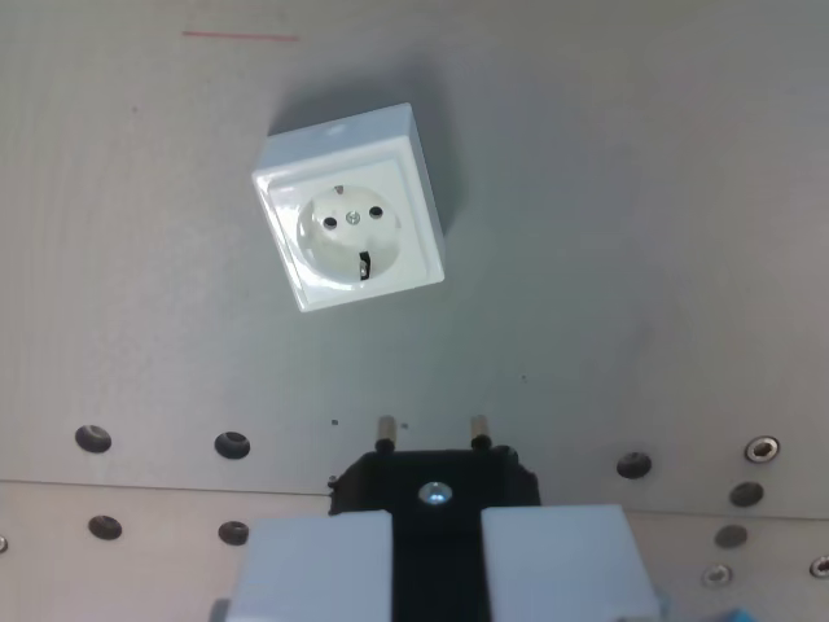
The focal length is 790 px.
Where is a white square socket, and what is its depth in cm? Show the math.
Pixel: (343, 188)
Endpoints: (327, 123), (369, 297)
Apparent span = √((369 − 327)² + (297 − 123)²) = 179 px
Actual span ≈ 7.2 cm
Distance = focal length × actual span ÷ apparent span = 790 × 7.2 ÷ 179 = 31.8 cm
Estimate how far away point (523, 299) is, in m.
0.368
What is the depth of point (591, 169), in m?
0.338
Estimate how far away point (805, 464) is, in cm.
41.7
